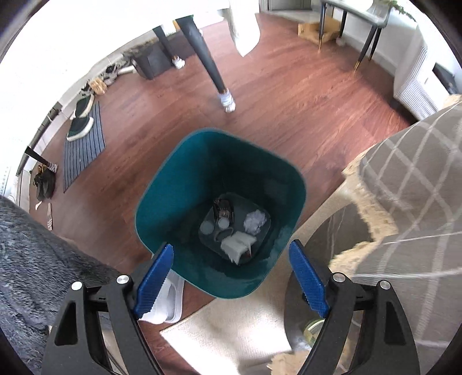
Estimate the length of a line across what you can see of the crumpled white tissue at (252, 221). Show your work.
Actual span ≈ 5.3 cm
Edges: (245, 218), (263, 225)
Span in the image = √((263 − 245)² + (225 − 218)²) = 19 px
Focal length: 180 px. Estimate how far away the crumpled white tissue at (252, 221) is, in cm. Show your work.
Distance = focal length × actual span ÷ span in the image = 180 × 5.3 ÷ 19 = 50.2 cm
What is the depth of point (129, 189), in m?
0.600
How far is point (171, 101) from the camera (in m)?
0.712
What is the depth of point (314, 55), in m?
0.748
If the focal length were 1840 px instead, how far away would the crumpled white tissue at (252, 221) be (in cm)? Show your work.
Distance = focal length × actual span ÷ span in the image = 1840 × 5.3 ÷ 19 = 513.3 cm
